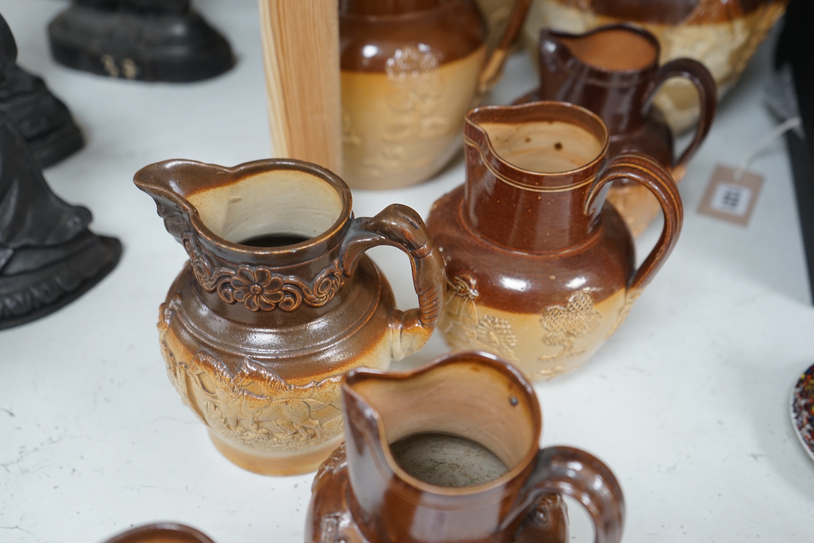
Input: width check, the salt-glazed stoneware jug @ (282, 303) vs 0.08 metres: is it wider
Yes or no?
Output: Yes.
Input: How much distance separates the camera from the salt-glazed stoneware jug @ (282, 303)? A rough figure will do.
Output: The z-distance from the camera to the salt-glazed stoneware jug @ (282, 303) is 0.52 metres.
